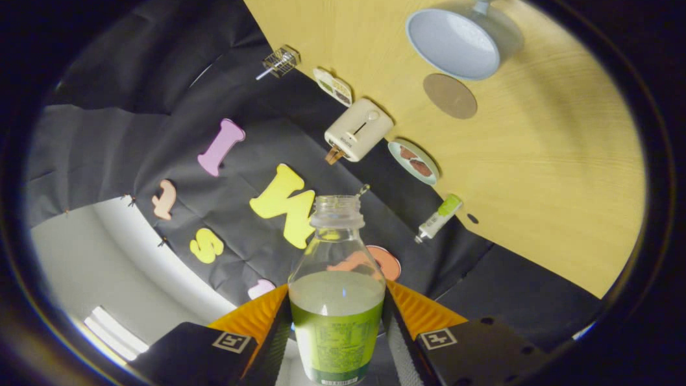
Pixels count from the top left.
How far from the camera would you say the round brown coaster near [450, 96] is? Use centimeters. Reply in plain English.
The round brown coaster near [450, 96] has a depth from the camera of 28.7 cm.
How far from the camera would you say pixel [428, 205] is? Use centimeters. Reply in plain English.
Pixel [428, 205] has a depth from the camera of 87.9 cm.
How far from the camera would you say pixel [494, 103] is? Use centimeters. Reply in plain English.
Pixel [494, 103] has a depth from the camera of 21.0 cm.
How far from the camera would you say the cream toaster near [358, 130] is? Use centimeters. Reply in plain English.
The cream toaster near [358, 130] has a depth from the camera of 52.2 cm.
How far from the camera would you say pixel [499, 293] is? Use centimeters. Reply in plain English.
Pixel [499, 293] has a depth from the camera of 62.6 cm.
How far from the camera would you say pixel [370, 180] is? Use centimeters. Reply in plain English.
Pixel [370, 180] has a depth from the camera of 86.7 cm.
